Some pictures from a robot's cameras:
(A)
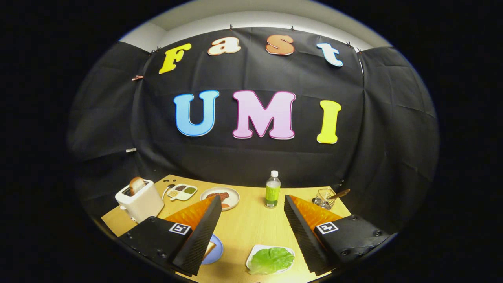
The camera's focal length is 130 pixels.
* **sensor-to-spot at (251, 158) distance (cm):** 77.2
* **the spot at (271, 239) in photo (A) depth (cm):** 33.7
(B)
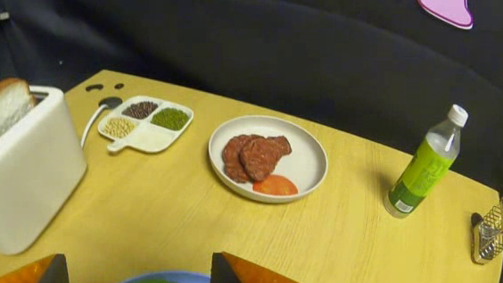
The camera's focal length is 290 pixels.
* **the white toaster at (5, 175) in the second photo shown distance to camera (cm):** 22.3
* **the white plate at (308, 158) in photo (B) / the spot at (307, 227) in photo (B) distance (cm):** 15.9
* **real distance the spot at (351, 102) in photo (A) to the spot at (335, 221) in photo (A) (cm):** 99.5
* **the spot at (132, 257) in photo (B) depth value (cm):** 31.5
